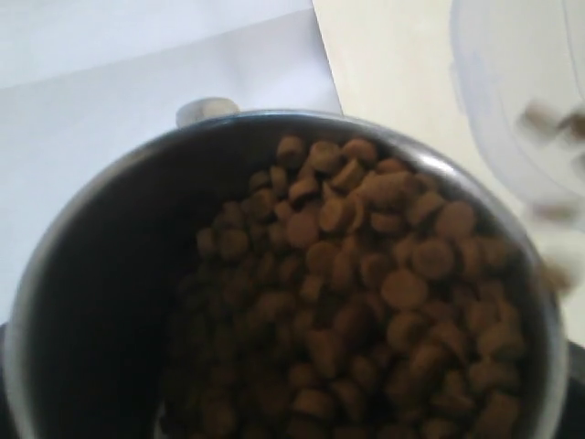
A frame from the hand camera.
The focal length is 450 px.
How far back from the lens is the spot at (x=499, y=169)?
35.5 centimetres
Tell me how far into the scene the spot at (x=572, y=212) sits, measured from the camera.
31.5 centimetres
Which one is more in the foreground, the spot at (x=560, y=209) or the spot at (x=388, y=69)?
the spot at (x=560, y=209)
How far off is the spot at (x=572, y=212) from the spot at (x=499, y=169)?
6.1 centimetres
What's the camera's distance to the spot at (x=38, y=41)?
36.1 centimetres
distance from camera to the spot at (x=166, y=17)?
40.3 centimetres
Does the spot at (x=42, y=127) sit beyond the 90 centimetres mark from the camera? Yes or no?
no
